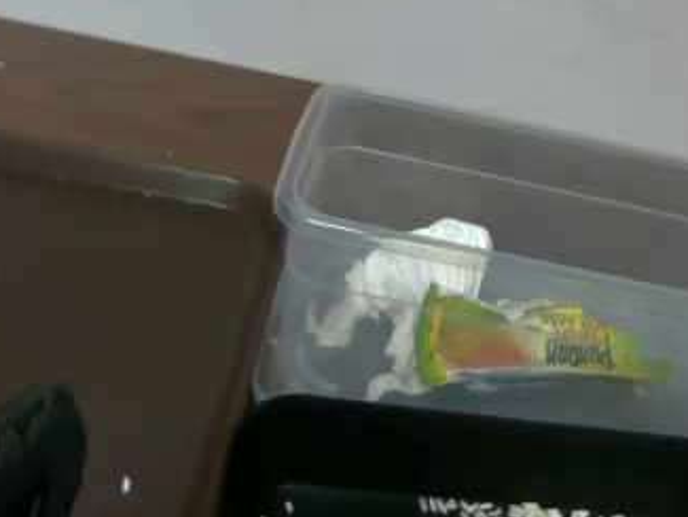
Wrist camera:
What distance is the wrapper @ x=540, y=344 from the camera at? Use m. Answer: Approx. 0.277 m.
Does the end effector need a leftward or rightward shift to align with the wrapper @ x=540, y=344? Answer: Right.
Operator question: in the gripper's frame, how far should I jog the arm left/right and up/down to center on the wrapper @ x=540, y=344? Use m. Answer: 0.053 m right, then 0.102 m down.
